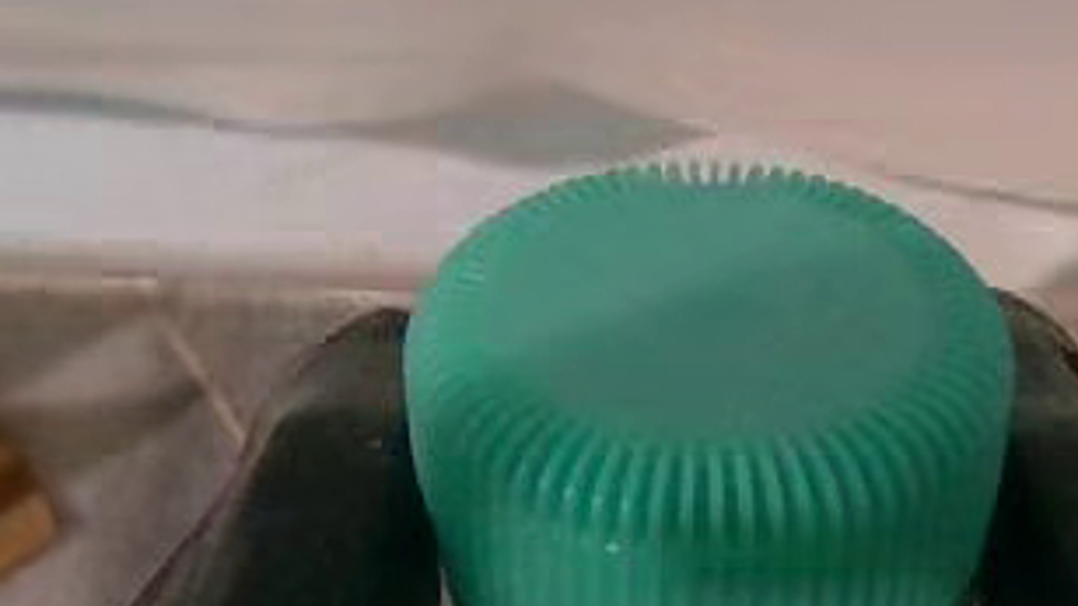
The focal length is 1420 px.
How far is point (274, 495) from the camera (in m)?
0.068
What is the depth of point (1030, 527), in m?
0.068
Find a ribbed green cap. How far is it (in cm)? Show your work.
Position in the image: (708, 394)
Edge pixels: (418, 458), (999, 458)
Apparent size = 999 − 418 = 581 px
True size ≈ 2.8 cm
Depth = focal length × true size / apparent size = 1420 × 2.8 / 581 = 6.8 cm
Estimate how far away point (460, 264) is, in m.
0.075
